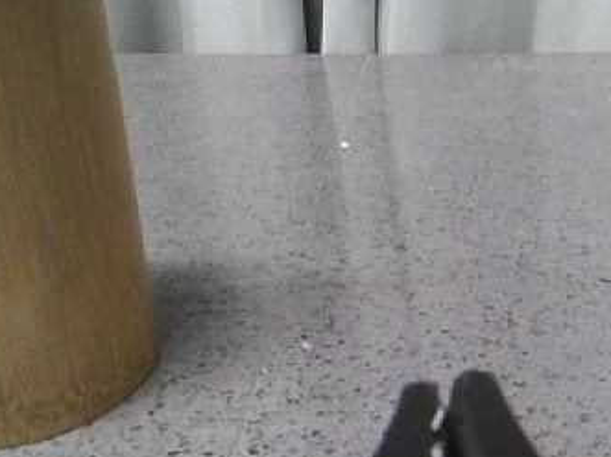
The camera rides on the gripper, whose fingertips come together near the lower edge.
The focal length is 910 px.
**Question:** The gripper must shift which way to line up with the bamboo cup located at (x=8, y=316), left or right?
**Answer:** left

**Question:** What is the projected distance from the fingertips to the bamboo cup located at (x=8, y=316) along the approach direction?
**Answer:** approx. 11.8cm

